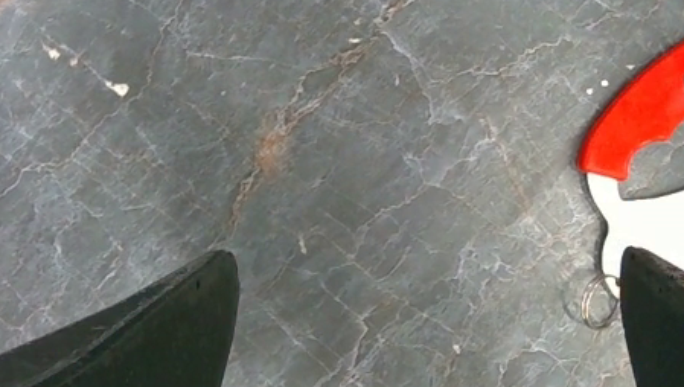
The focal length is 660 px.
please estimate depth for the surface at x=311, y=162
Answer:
Roughly 24.8 cm.
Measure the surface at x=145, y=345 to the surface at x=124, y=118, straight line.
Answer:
roughly 15.3 cm
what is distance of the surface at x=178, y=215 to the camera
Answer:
24.6 cm or so.
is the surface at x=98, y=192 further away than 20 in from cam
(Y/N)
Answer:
N.
